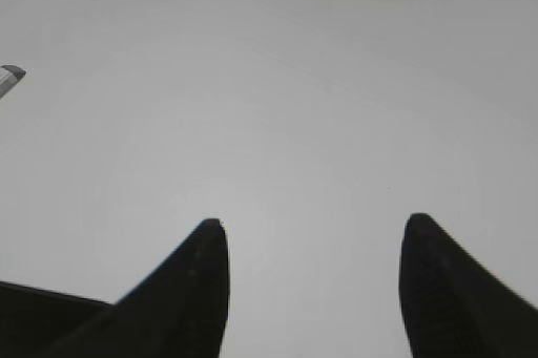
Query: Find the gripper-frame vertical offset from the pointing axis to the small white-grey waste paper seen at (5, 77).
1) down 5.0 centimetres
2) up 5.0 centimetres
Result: 1
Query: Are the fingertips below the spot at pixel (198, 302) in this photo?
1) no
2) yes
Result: 1
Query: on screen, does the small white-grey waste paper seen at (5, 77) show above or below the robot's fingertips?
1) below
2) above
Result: 2
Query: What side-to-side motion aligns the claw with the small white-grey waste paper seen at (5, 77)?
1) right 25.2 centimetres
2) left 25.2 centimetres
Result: 2
